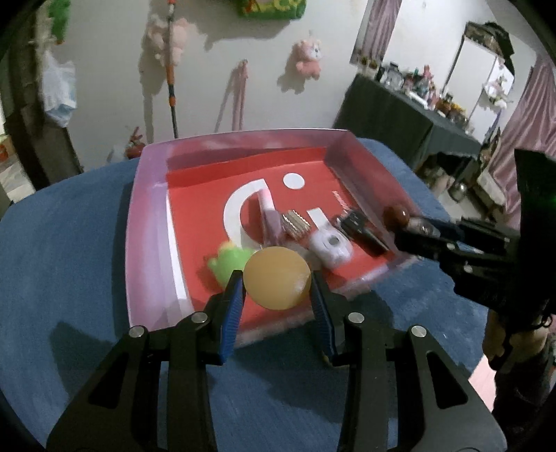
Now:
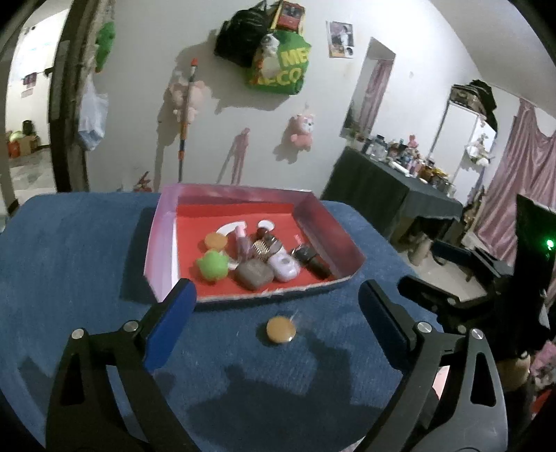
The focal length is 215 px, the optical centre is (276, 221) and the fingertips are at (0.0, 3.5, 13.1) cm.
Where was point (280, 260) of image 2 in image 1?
[326, 241]
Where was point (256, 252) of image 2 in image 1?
[291, 231]
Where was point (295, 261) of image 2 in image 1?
[344, 236]
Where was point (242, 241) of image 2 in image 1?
[269, 216]
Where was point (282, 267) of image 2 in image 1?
[330, 251]
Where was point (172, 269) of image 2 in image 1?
[173, 271]
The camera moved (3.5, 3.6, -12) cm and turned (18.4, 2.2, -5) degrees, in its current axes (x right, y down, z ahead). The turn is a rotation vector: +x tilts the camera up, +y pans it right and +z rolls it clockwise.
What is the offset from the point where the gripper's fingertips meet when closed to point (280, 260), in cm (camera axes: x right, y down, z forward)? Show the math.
Same point in image 1: (326, 241)
Lens distortion: small
With the camera's turn undone = (326, 241) rotated by (-18.4, -2.2, 5) degrees = (316, 319)
Disparity in y = 319 − 260 = 59 px
Pixels from centre = 319 − 221 = 98 px
Depth = (focal length × move down − pixels from centre × move ahead) ÷ disparity = (215 × 3.6 − 98 × (-12)) ÷ 59 = (774 − (-1176)) ÷ 59 = 1950 ÷ 59 = 33.1 cm
Right of the camera = (x − centre x) × depth ÷ focal length = (280 − 276) × 33.1 ÷ 215 = 0.6 cm
Down from the camera = (y − centre y) × depth ÷ focal length = (260 − 221) × 33.1 ÷ 215 = 6.0 cm
From the fingertips = (right, down, depth) − fingertips = (0.6, 6.0, 33.1) − (0.0, 3.5, 13.1) = (0.6, 2.5, 20.0) cm
Between the fingers? no
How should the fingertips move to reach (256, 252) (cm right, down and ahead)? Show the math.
Same point in image 1: (291, 231)
Lens distortion: small
With the camera's turn undone = (291, 231) rotated by (-18.4, -2.2, 5) degrees = (279, 305)
Disparity in y = 305 − 252 = 53 px
Pixels from centre = 305 − 221 = 84 px
Depth = (focal length × move down − pixels from centre × move ahead) ÷ disparity = (215 × 3.6 − 84 × (-12)) ÷ 53 = (774 − (-1008)) ÷ 53 = 1782 ÷ 53 = 33.6 cm
Right of the camera = (x − centre x) × depth ÷ focal length = (256 − 276) × 33.6 ÷ 215 = -3.1 cm
Down from the camera = (y − centre y) × depth ÷ focal length = (252 − 221) × 33.6 ÷ 215 = 4.8 cm
From the fingertips = (right, down, depth) − fingertips = (-3.1, 4.8, 33.6) − (0.0, 3.5, 13.1) = (-3.1, 1.3, 20.5) cm
Between the fingers? no
